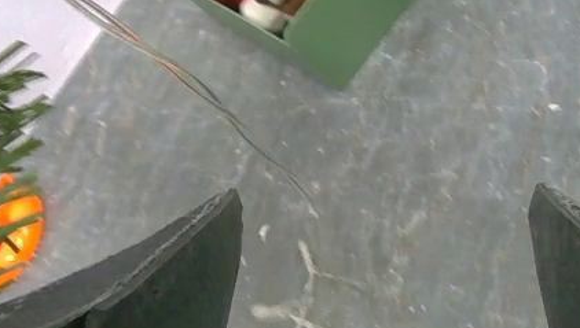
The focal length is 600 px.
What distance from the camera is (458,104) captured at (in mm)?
351

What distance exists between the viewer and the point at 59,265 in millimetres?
513

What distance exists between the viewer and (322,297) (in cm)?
35.1

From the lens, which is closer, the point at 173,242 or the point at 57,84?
the point at 173,242

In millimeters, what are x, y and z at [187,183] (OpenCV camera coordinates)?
(-74, 14, 466)

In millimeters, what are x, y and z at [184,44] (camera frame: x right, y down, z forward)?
(-93, -109, 558)

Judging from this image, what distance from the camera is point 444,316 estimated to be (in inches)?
11.87

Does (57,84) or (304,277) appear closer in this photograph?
(304,277)

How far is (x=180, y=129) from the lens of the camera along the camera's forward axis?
1.651 feet

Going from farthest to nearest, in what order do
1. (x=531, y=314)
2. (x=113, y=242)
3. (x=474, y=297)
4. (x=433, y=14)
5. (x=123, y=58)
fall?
(x=123, y=58) > (x=113, y=242) > (x=433, y=14) > (x=474, y=297) > (x=531, y=314)

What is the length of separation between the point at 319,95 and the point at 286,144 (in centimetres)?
4.2

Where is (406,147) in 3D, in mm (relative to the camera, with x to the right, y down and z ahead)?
(72, -10, 361)

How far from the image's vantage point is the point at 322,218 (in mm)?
376

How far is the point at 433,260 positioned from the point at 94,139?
0.363m

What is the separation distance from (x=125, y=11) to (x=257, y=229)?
1.154ft

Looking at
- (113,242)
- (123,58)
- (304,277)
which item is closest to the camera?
(304,277)

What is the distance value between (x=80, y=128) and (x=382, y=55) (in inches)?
12.51

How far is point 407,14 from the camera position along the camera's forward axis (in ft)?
1.345

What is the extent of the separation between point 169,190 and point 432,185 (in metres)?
0.219

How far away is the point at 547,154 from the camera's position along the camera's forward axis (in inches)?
11.93

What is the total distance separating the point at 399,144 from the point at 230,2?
18.3 centimetres

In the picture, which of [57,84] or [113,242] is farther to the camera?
[57,84]

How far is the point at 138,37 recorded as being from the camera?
1.994 ft
